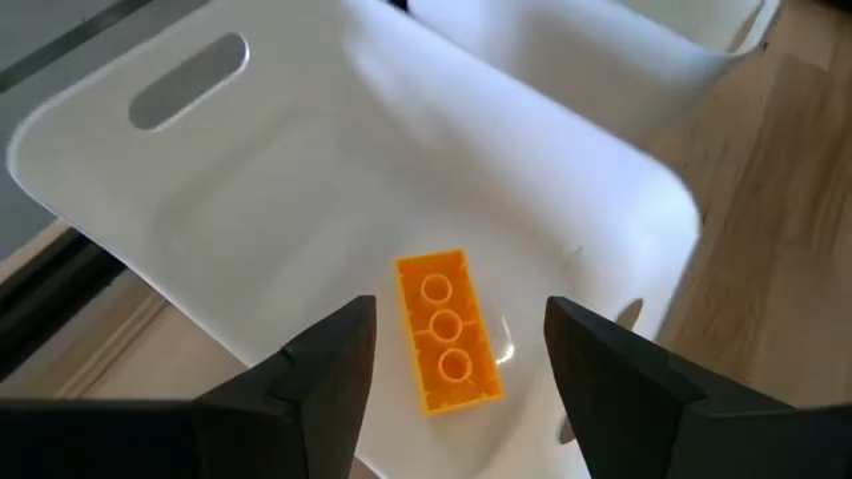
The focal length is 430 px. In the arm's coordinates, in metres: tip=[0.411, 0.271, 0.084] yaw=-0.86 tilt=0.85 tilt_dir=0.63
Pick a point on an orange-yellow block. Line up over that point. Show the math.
Orange-yellow block: at (457, 370)
Spot straight below the gripper: (440, 373)
Gap right in the picture ≈ 0.006 m
Gap up in the picture ≈ 0.001 m
Picture right, in the arm's axes = (cos(yaw), sin(yaw)) = (cos(-0.86), sin(-0.86)) = (0.652, -0.758)
Picture up, in the arm's axes = (-sin(yaw), cos(yaw)) = (0.758, 0.652)
Move = gap right · picture right + gap up · picture up = 0.006 · (0.652, -0.758) + 0.001 · (0.758, 0.652) = (0.005, -0.004) m
Target = tip + move = (0.411, 0.271) + (0.005, -0.004) = (0.416, 0.267) m
Length of the move = √(0.005² + (-0.004)²) = 0.006 m
Lined up to begin with (within 0.02 m)? 0.006 < 0.02, so yes
